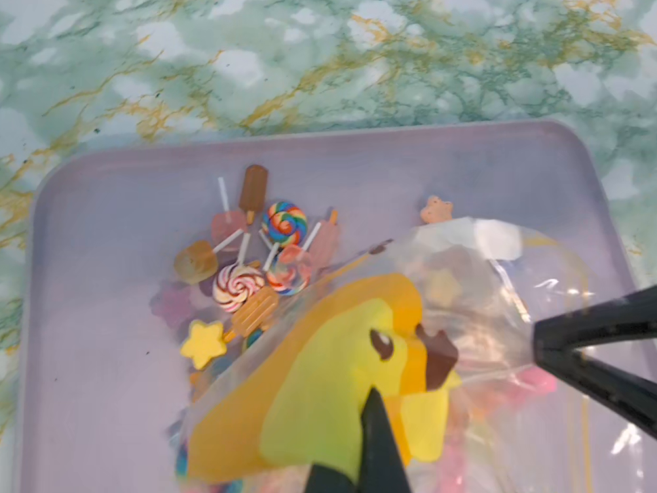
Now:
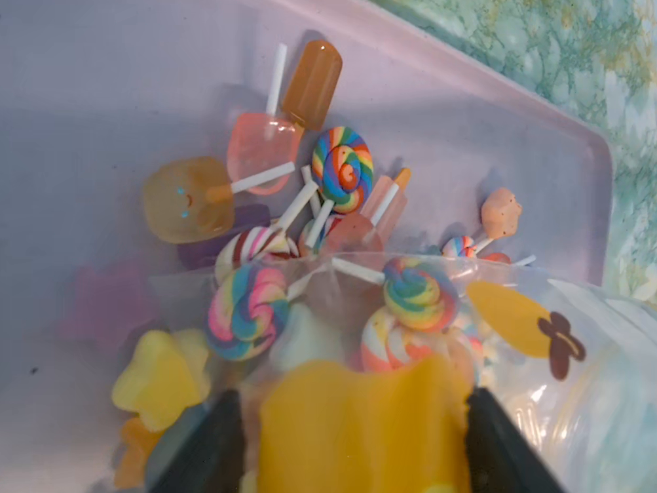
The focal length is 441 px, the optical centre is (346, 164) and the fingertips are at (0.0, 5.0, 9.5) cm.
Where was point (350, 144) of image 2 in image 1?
[284, 209]
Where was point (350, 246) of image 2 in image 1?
[291, 264]
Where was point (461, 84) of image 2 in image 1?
[370, 146]
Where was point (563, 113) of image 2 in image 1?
[496, 122]
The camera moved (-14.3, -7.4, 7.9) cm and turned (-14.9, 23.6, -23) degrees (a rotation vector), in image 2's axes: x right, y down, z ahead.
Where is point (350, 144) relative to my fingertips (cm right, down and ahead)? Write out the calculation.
Same point in image 1: (284, 209)
Lens distortion: small
Corrected for the turn = (284, 209) rotated by (14.9, -23.6, 23) degrees = (86, 18)
Disparity in x = 86 - 350 = -264 px
Pixels from centre = 86 - 346 = -260 px
Depth = (focal length * move right - pixels from centre * move ahead) / disparity = (441 * (-14.3) - (-260) * 7.9) / (-264) = (-6306.3 - (-2054)) / (-264) = -4252.3 / (-264) = 16.1 cm
Right of the camera = (x - centre x) * depth / focal length = (350 - 346) * 16.1 / 441 = 0.1 cm
Down from the camera = (y - centre y) * depth / focal length = (144 - 164) * 16.1 / 441 = -0.7 cm
From the fingertips = (right, down, depth) - fingertips = (0.1, -0.7, 16.1) - (0.0, 5.0, 9.5) = (0.1, -5.7, 6.6) cm
Between the fingers? no
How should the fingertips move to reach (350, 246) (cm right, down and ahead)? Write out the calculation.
Same point in image 1: (291, 264)
Lens distortion: small
Corrected for the turn = (291, 264) rotated by (14.9, -23.6, 23) degrees = (74, 82)
Disparity in x = 74 - 350 = -276 px
Pixels from centre = 74 - 346 = -272 px
Depth = (focal length * move right - pixels from centre * move ahead) / disparity = (441 * (-14.3) - (-272) * 7.9) / (-276) = (-6306.3 - (-2148.8)) / (-276) = -4157.5 / (-276) = 15.1 cm
Right of the camera: about 0.1 cm
Down from the camera: about 2.6 cm
From the fingertips = (right, down, depth) - fingertips = (0.1, 2.6, 15.1) - (0.0, 5.0, 9.5) = (0.1, -2.4, 5.6) cm
Between the fingers? no
